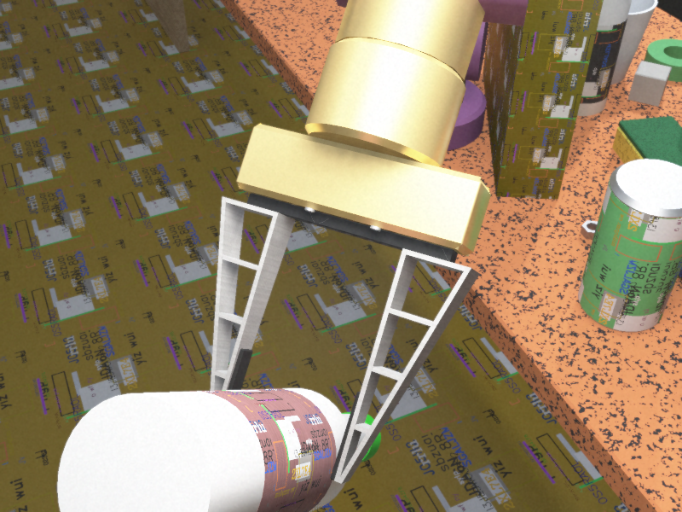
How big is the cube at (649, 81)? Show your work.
True size: about 4.2 cm
Edge pixels: (644, 103), (654, 64)
Size in pixels = sqrt((654 - 644)^2 + (103 - 64)^2) = 40 px
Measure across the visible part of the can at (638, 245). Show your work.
True size: about 13.1 cm
Edge pixels: (615, 329), (662, 161)
Size in pixels = sqrt((662 - 615)^2 + (329 - 161)^2) = 174 px
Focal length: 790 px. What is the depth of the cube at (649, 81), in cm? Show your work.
Distance from the camera = focal length * true size / size in pixels = 790 * 4.2 / 40 = 83.0 cm
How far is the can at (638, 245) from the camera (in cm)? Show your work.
Distance from the camera = focal length * true size / size in pixels = 790 * 13.1 / 174 = 59.5 cm
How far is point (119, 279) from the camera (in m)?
1.91
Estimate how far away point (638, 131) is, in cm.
76.6
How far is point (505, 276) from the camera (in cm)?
66.4
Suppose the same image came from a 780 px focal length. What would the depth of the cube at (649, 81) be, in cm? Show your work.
Distance from the camera = focal length * true size / size in pixels = 780 * 4.2 / 40 = 81.9 cm
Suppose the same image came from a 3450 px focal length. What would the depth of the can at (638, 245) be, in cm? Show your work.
Distance from the camera = focal length * true size / size in pixels = 3450 * 13.1 / 174 = 259.7 cm
